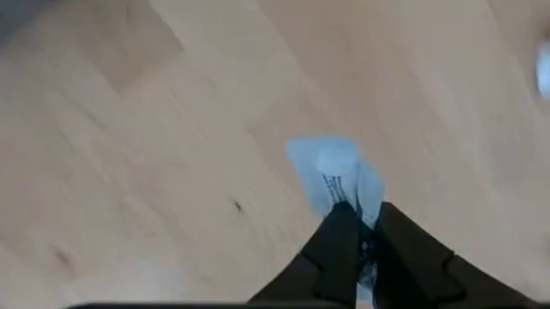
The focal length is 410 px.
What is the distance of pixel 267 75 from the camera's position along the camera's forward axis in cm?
21.4

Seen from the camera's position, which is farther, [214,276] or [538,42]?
[214,276]

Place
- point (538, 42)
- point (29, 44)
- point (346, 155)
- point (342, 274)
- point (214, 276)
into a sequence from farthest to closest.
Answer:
point (214, 276) > point (29, 44) > point (538, 42) > point (346, 155) > point (342, 274)

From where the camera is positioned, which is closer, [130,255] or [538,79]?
[538,79]

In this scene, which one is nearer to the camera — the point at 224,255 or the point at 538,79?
the point at 538,79

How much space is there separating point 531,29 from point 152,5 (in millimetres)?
187

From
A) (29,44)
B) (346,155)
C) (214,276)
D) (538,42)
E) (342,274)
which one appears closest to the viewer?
(342,274)

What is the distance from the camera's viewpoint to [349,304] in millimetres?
56

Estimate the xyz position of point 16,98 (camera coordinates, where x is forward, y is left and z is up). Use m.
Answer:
(0.242, 0.143, 0.031)

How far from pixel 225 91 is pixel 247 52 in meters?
0.025

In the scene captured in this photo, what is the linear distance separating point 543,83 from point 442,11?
6.5 cm

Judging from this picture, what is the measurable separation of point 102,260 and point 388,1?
24.2 cm

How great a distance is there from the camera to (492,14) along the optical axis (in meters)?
0.184

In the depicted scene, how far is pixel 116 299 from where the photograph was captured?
30.0 cm

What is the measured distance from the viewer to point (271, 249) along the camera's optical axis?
262 mm

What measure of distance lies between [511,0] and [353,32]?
0.251 feet

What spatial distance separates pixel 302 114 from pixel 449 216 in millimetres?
108

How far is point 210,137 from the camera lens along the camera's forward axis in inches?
9.23

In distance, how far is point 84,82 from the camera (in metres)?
0.231

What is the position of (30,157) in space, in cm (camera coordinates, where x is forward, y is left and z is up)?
(25.8, 14.4, -0.2)

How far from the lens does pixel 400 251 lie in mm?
73

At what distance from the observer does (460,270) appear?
0.064 metres

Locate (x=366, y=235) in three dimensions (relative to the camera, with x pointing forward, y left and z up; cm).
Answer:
(8.8, -2.0, -1.8)
